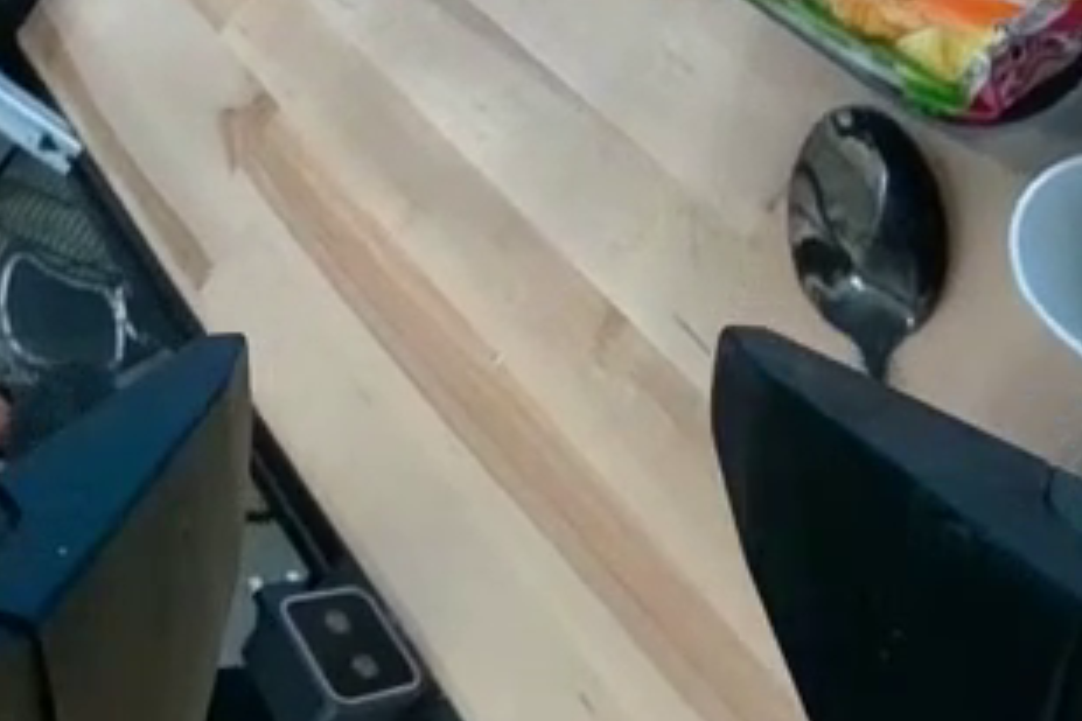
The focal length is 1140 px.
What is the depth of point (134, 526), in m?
0.072
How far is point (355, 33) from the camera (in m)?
0.493
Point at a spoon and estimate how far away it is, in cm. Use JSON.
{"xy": [866, 208], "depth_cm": 31.5}
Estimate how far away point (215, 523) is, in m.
0.091
